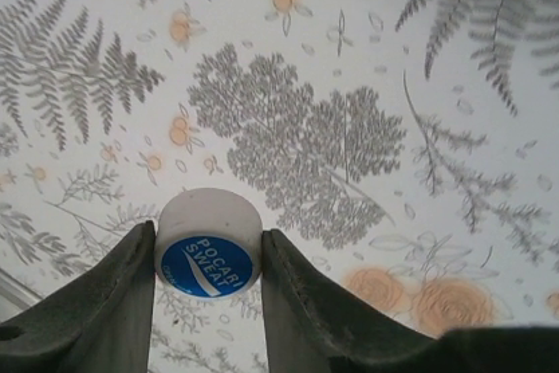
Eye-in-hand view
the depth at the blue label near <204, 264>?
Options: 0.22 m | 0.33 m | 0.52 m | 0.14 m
0.14 m
